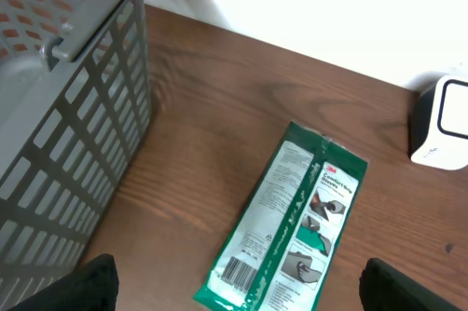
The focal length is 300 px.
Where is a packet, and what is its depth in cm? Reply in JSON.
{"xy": [259, 290], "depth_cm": 36.3}
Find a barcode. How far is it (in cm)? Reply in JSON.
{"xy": [238, 275], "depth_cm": 36.6}
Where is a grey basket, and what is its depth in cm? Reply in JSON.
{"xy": [39, 181], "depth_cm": 20.8}
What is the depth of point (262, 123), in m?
0.486
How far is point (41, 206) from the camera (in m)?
0.221
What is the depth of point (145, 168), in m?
0.436
